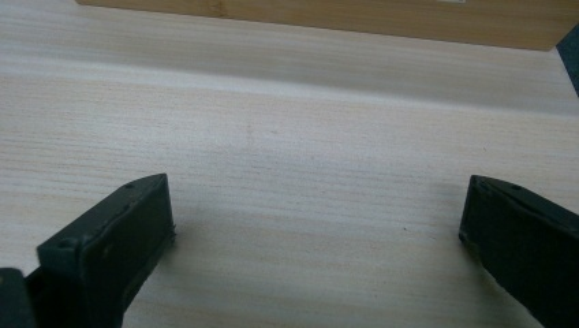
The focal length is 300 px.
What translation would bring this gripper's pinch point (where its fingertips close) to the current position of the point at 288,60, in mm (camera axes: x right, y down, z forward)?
(-9, -53, 21)

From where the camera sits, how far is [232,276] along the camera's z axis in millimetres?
93

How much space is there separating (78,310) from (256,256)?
51 millimetres

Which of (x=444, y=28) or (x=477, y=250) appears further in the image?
(x=444, y=28)

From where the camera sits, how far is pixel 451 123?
4.67 inches

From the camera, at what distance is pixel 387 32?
5.47 inches

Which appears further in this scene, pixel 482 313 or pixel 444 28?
pixel 444 28

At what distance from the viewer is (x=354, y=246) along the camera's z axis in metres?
0.097

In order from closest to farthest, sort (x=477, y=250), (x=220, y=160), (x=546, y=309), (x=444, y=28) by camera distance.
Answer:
(x=546, y=309)
(x=477, y=250)
(x=220, y=160)
(x=444, y=28)

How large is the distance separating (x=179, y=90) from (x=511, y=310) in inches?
5.56

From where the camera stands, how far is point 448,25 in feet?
0.431

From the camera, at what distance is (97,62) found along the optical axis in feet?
0.437

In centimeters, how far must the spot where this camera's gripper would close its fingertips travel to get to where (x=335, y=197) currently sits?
1.2

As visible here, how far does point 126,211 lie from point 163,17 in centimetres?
12.1

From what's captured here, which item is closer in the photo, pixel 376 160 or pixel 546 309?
pixel 546 309

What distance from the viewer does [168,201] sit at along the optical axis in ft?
0.261

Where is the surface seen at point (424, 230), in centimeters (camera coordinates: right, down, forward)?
(4.5, 2.2, 9.9)

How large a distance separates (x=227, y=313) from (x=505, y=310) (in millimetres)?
84

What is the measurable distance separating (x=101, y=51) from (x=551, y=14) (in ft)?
0.639

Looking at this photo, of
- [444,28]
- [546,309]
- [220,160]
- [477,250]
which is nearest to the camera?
[546,309]

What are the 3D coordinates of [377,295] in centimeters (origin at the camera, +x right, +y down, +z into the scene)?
(2.7, 4.0, 9.0)

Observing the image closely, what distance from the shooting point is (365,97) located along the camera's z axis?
0.407ft

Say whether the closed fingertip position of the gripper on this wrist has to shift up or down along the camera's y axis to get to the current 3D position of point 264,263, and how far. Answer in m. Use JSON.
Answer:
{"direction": "down", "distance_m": 0.025}

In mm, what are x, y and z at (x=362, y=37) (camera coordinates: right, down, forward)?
(35, -60, 140)

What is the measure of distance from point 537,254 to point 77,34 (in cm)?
19.2

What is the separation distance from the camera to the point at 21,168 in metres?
0.109

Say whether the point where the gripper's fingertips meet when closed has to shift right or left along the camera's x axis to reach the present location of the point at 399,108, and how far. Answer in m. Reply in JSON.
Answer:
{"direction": "right", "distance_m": 0.037}
